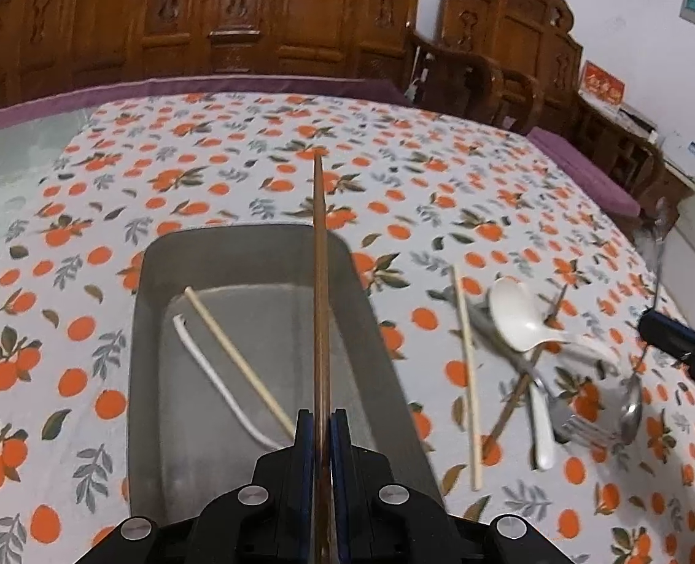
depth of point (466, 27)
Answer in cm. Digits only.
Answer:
113.6
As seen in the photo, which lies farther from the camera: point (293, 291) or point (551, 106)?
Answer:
point (551, 106)
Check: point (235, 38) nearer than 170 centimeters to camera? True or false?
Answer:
true
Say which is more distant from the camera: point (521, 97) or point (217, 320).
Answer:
point (521, 97)
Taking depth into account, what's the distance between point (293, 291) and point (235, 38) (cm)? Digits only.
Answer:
113.2
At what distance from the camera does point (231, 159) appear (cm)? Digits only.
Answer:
39.4
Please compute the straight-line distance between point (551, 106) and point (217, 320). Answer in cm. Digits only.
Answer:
168.0
